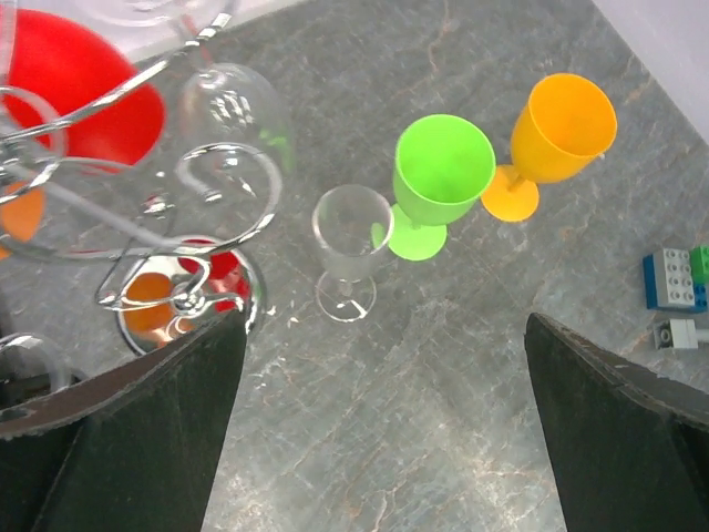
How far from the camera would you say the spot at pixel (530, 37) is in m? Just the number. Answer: 0.638
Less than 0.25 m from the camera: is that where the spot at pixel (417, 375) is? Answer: no
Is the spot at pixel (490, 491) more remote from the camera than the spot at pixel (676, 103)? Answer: no
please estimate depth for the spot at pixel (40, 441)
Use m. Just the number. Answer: 0.066
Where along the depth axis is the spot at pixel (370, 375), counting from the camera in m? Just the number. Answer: 0.501
